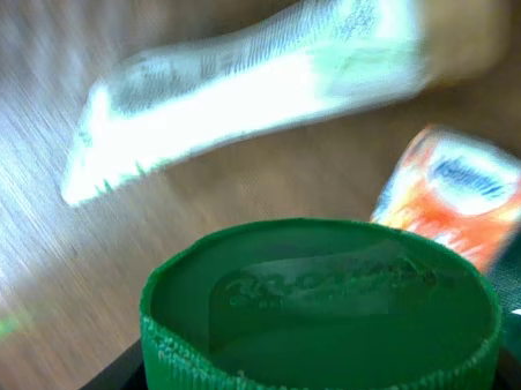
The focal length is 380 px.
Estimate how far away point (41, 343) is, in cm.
26.6
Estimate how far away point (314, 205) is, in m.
0.199
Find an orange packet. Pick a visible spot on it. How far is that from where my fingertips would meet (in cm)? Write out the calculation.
Where the fingertips would meet: pixel (310, 343), depth ≈ 9.5 cm
Orange packet: pixel (464, 192), depth ≈ 15.3 cm
Ahead = object depth − fingertip depth = 15.3 − 9.5 = 5.8 cm
Right of the fingertips ≈ 6.3 cm
Down from the fingertips ≈ -4.1 cm
Straight-line distance = √(ahead² + right² + down²) = √(5.8² + 6.3² + (-4.1)²) = 9.5 cm
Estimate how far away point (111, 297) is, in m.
0.243
